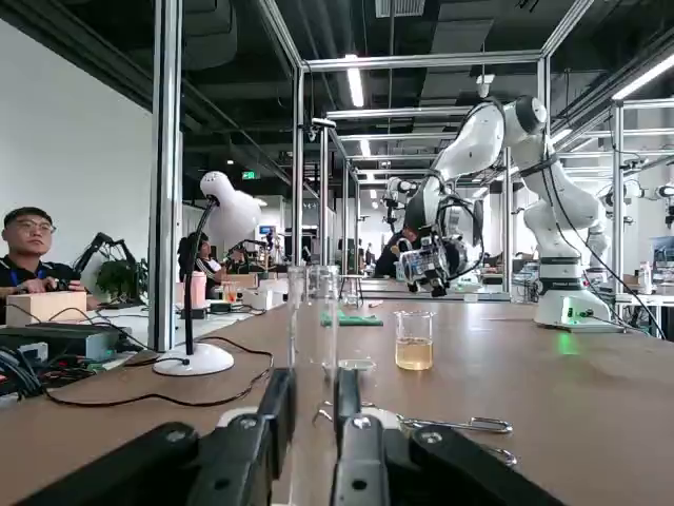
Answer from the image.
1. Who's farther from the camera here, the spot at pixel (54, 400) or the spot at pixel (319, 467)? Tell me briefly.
The spot at pixel (54, 400) lies farther out.
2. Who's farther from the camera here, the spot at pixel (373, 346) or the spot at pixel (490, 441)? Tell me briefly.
The spot at pixel (373, 346) lies farther out.
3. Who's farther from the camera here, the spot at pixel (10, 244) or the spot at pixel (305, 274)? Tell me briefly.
The spot at pixel (10, 244) lies farther out.
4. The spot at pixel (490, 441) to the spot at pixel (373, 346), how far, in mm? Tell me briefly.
Close to 506mm.
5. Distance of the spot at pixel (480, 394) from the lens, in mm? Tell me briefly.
About 592mm.
